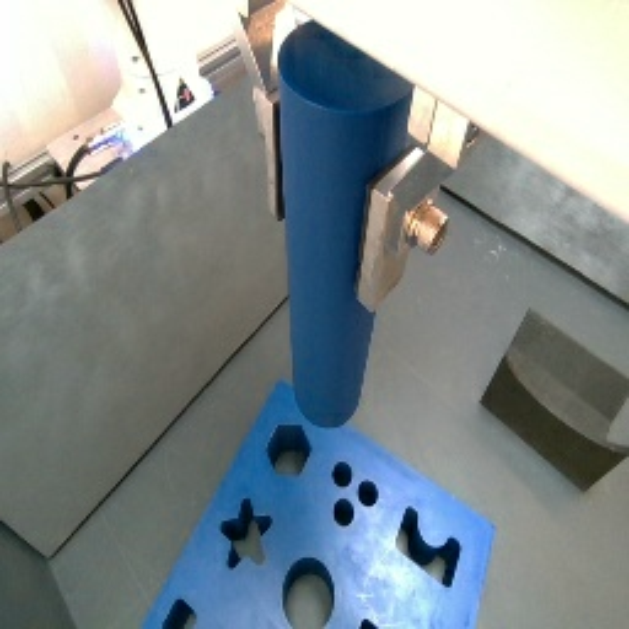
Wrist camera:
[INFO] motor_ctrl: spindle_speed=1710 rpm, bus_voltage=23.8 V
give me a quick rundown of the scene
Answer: A gripper with metal jaws is holding a long blue cylinder over a grey surface with grey panels around it. Below is a blue board with cutouts in various shapes, and a dark grey block with a curved hollow sits off to the right. Some cables and equipment are visible past the panel at the top left.
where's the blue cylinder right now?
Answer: It's held between the metal gripper jaws, above the grey surface.
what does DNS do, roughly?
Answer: Translates domain names into IP addresses
Of the board at (394,590) and the surface at (416,315), which lies nearer to the camera?
Answer: The board at (394,590)
Estimate the true distance between the board at (394,590) and the surface at (416,315).
Answer: Roughly 10.5 inches
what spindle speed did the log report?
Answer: The log reported a spindle speed of 1710 rpm.
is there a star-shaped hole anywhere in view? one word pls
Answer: Yes
